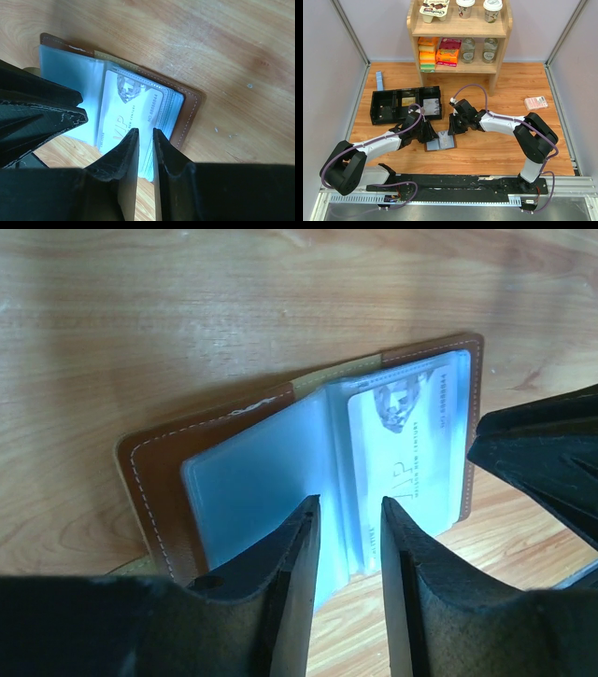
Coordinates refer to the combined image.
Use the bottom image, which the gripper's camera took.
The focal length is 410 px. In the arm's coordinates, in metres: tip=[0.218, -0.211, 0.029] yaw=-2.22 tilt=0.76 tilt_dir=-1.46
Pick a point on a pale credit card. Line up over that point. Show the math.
Pale credit card: at (412, 444)
Going straight down, the gripper lands at: (327, 488)
Error right in the picture ~ 0.042 m
Error up in the picture ~ 0.011 m
Picture right, in the arm's axes = (cos(yaw), sin(yaw)) = (cos(-2.22), sin(-2.22)) = (-0.605, -0.797)
Picture up, in the arm's axes = (-sin(yaw), cos(yaw)) = (0.797, -0.605)
Move = error right * picture right + error up * picture up = 0.042 * (-0.605, -0.797) + 0.011 * (0.797, -0.605) = (-0.017, -0.040) m
Goal = tip + move = (0.218, -0.211) + (-0.017, -0.040) = (0.201, -0.251) m
Length of the move = sqrt((-0.017)**2 + (-0.040)**2) = 0.043 m
Lined up before the move (within 0.02 m)? 0.043 >= 0.02, so no
